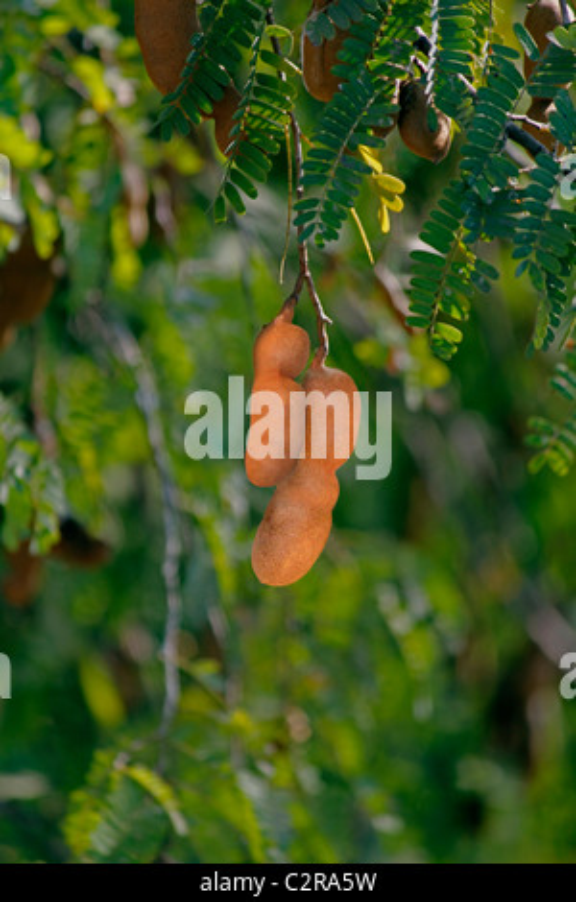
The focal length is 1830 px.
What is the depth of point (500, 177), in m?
0.805
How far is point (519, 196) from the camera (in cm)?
80.9
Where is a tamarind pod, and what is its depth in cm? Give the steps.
Position in the image: (308, 488)
Opposite edges: (277, 584), (342, 373)
Size in the image = sqrt((342 - 277)^2 + (584 - 373)^2) = 221 px
Actual size ≈ 9.3 cm
Depth = focal length * actual size / size in the image = 1830 * 9.3 / 221 = 77.0 cm
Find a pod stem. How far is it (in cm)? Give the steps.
Position in the image: (302, 244)
Opposite edges: (271, 14), (325, 356)
Size in the image = sqrt((325 - 271)^2 + (356 - 14)^2) = 346 px
Actual size ≈ 15.0 cm
Depth = focal length * actual size / size in the image = 1830 * 15.0 / 346 = 79.3 cm
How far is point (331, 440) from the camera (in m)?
0.784
